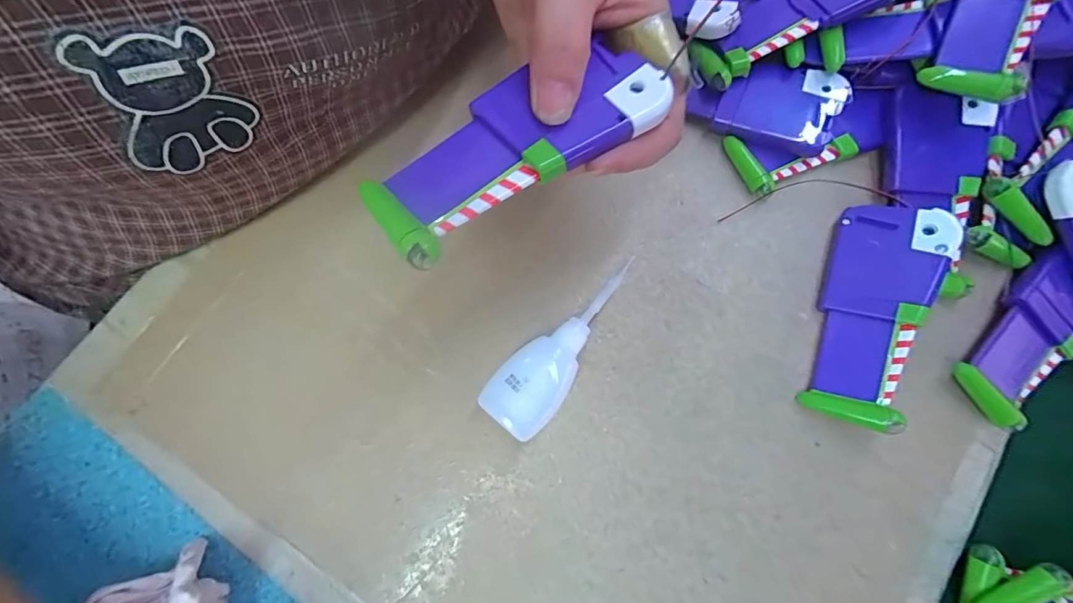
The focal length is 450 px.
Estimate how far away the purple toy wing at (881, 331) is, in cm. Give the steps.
Edge pixels: (908, 208), (841, 418)
Physical span ≈ 11.5 cm
Span in pixels = √((908 − 841)² + (418 − 208)²) = 220 px
Distance from the camera = focal length × physical span ÷ span in pixels = 450 × 11.5 ÷ 220 = 23.5 cm
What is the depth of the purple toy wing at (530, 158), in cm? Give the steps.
Edge pixels: (380, 227), (650, 61)
Physical span ≈ 11.9 cm
Span in pixels = √((650 − 380)² + (227 − 61)²) = 317 px
Distance from the camera = focal length × physical span ÷ span in pixels = 450 × 11.9 ÷ 317 = 16.9 cm
